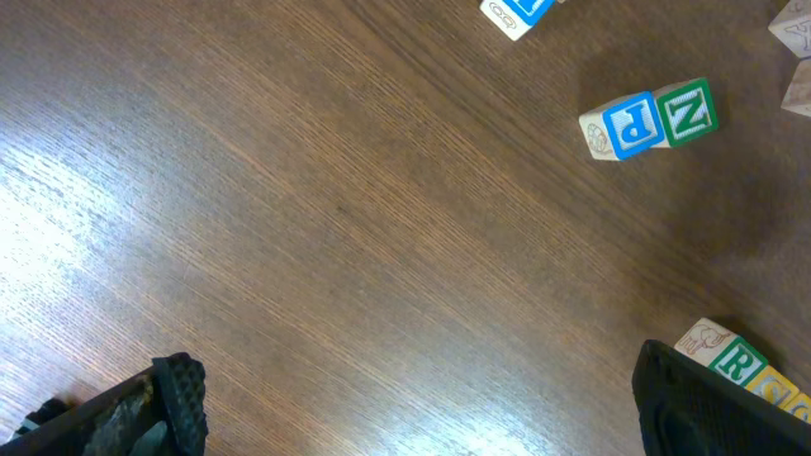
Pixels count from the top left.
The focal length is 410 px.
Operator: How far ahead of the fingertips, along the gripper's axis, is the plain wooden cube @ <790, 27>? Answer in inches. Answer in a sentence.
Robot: The along-axis distance from the fingertips to the plain wooden cube @ <790, 27> works out to 8.0 in.
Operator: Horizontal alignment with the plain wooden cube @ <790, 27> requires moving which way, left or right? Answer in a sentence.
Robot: To center on the plain wooden cube @ <790, 27>, the arm must translate right.
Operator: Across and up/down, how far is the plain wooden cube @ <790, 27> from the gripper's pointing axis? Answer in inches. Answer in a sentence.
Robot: The alignment correction needed for the plain wooden cube @ <790, 27> in the gripper's own frame is 9.1 in right and 2.9 in up.
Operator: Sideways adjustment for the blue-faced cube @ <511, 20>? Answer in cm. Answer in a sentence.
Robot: Taken left-right from the claw, the blue-faced cube @ <511, 20> is located 5.9 cm right.
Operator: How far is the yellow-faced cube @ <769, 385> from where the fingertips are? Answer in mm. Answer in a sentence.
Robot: The yellow-faced cube @ <769, 385> is located 296 mm from the end effector's fingertips.
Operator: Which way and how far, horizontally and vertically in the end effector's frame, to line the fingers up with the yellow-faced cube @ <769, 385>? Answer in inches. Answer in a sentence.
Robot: To line the gripper up with the yellow-faced cube @ <769, 385> in its own frame, it should move 9.2 in right and 5.3 in down.
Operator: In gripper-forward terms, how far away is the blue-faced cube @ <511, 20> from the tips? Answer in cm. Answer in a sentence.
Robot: Projected onto the approach axis, the distance from the fingertips to the blue-faced cube @ <511, 20> comes to 18.5 cm.
